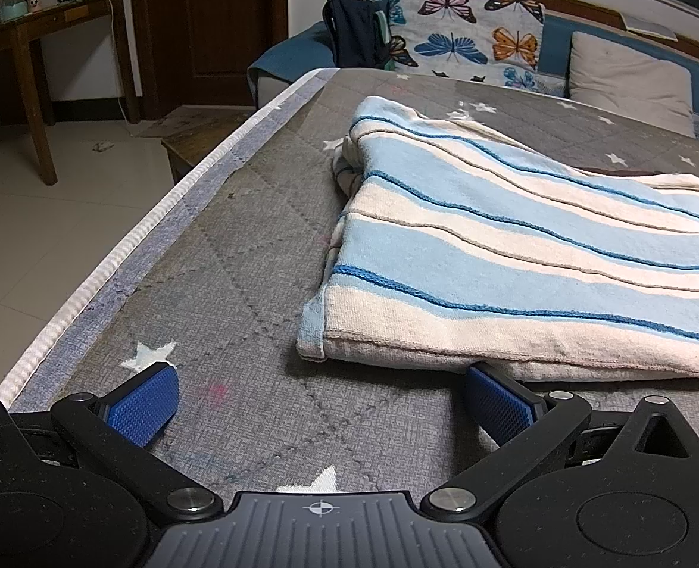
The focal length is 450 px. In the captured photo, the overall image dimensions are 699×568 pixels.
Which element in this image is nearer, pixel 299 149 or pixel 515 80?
pixel 299 149

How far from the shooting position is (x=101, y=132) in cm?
210.9

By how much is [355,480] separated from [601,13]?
2.25 metres

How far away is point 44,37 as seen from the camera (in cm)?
190.7

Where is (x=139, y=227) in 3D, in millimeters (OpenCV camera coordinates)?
(-120, -32, 233)

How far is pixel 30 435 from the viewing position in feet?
0.26

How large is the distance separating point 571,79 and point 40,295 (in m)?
2.08

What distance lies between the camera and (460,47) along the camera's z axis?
1.44 metres

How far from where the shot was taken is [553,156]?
0.34m

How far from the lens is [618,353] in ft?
0.50

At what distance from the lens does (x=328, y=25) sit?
1165 millimetres

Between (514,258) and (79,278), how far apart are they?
53.80 inches

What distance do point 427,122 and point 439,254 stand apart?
11.9 cm

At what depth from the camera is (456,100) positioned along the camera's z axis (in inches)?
17.16

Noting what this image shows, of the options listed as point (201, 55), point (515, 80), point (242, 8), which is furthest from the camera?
point (201, 55)

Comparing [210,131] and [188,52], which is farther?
[188,52]

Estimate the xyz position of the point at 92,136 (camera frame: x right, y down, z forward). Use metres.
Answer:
(-1.410, -0.810, 2.069)
